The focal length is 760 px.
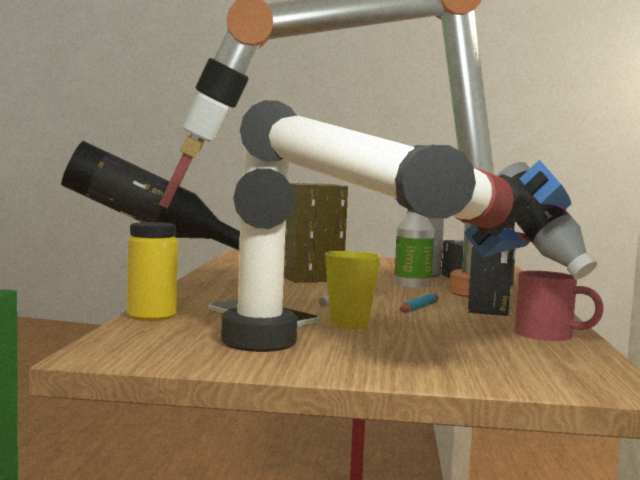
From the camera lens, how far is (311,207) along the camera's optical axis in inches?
50.21

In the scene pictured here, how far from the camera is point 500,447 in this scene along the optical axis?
3.05 metres

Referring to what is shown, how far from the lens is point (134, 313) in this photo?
3.128ft

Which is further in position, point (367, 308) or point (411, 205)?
point (367, 308)

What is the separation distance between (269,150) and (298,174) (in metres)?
3.62

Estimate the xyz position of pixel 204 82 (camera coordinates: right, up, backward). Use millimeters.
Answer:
(-170, 232, -1121)

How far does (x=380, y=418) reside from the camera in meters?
0.72

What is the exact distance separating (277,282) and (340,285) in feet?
0.42

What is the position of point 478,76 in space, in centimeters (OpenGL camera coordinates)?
(24.7, 25.5, -118.5)

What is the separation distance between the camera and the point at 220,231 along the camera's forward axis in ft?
3.87

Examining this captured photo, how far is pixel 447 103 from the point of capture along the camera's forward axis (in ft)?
13.72

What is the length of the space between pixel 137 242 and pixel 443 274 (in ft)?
2.19

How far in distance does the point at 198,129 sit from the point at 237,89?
0.09 m

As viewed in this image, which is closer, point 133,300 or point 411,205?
point 411,205

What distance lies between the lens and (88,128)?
4715 mm

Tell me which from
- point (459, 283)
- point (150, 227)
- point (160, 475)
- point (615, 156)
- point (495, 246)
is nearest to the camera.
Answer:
point (495, 246)

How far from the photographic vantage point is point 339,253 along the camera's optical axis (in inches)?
39.46
